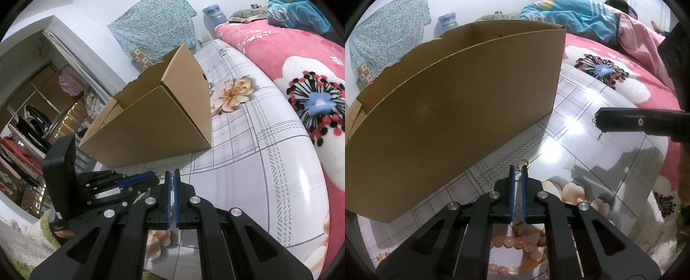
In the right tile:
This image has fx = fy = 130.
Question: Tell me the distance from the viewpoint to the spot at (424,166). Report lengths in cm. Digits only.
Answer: 8.7

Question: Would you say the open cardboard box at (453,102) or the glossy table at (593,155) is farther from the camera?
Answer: glossy table

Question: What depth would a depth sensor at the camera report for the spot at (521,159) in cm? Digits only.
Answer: 13.3

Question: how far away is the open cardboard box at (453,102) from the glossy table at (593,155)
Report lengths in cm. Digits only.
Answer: 14.2

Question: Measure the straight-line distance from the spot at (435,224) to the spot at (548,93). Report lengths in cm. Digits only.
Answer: 14.6

